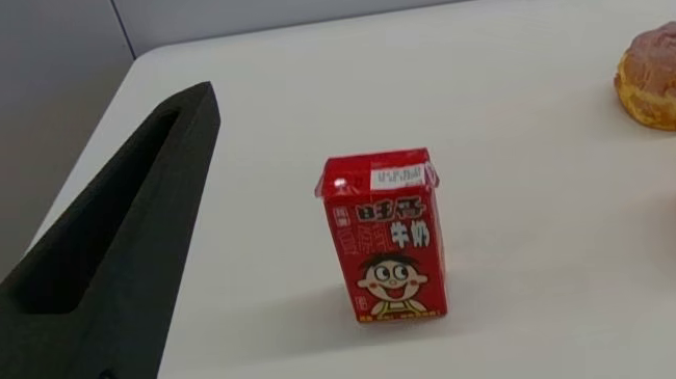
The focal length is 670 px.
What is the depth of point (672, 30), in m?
0.446
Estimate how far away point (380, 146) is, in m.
0.481
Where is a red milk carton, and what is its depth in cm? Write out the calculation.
Location: (374, 187)
Opposite edges: (334, 241), (440, 231)
Apparent size = √((440 - 334)² + (241 - 231)²) = 106 px
Physical size ≈ 5.0 cm
Depth = focal length × physical size / apparent size = 670 × 5.0 / 106 = 31.6 cm
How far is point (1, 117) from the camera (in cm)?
69.9
